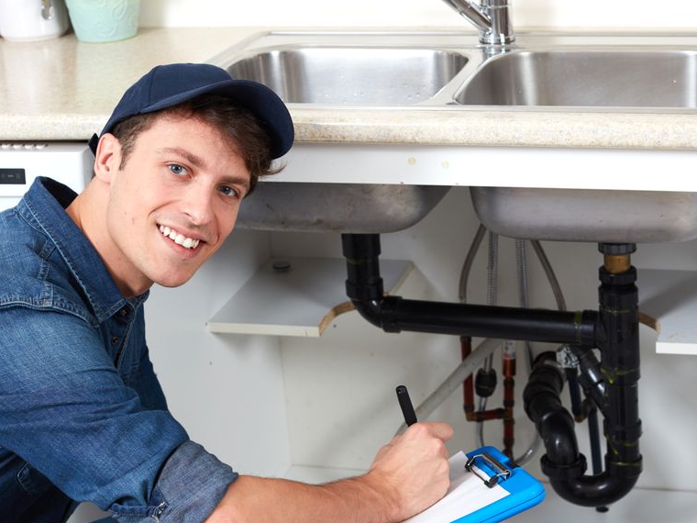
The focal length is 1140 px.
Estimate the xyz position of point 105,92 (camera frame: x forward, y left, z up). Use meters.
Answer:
(1.75, 0.37, 0.26)

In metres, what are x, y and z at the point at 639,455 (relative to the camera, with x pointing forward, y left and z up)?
(1.97, -0.51, -0.34)

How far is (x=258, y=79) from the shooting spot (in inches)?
80.3

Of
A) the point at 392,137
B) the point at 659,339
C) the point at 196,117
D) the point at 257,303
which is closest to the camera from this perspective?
the point at 196,117

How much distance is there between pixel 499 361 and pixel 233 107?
1193 mm

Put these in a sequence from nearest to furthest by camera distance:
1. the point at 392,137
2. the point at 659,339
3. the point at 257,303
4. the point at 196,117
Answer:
the point at 196,117, the point at 392,137, the point at 659,339, the point at 257,303

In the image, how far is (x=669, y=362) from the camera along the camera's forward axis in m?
2.22

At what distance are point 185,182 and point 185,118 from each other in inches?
2.8

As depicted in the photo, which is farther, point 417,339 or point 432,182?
point 417,339

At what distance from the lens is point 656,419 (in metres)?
2.27

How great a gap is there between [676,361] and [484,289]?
40cm

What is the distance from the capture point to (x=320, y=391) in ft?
8.12

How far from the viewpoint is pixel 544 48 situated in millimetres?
1936

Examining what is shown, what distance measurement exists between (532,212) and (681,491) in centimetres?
96

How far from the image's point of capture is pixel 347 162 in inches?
62.4

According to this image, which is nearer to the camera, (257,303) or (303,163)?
(303,163)

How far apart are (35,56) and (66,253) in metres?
0.95

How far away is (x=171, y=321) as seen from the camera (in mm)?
1894

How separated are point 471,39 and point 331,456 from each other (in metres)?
1.00

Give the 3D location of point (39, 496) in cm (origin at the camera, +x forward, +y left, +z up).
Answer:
(139, 38, -29)

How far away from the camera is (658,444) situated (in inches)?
90.3

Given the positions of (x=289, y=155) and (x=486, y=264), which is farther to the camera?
(x=486, y=264)

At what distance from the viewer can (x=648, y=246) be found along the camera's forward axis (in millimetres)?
2144
